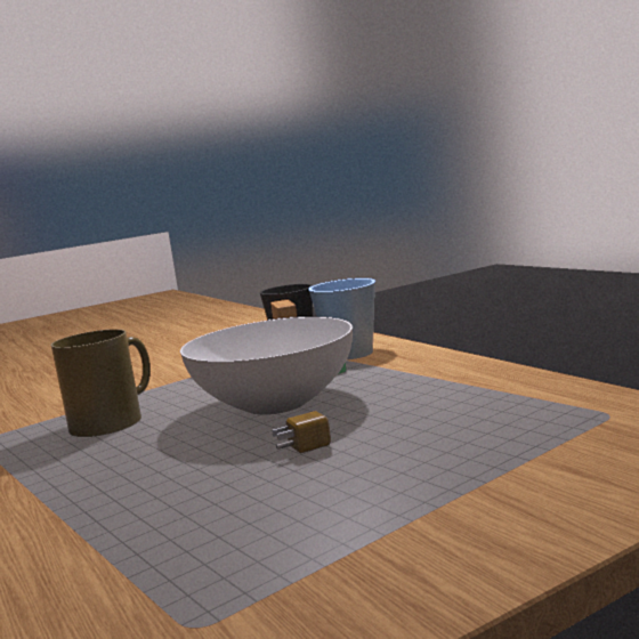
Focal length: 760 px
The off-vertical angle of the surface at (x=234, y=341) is 16 degrees.
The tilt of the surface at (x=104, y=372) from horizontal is 90 degrees.
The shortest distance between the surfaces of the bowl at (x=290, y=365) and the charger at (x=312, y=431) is 5.1 centimetres.
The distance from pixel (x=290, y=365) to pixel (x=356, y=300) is 24.5 centimetres.
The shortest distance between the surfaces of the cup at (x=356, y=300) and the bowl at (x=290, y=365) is 6.9 centimetres.
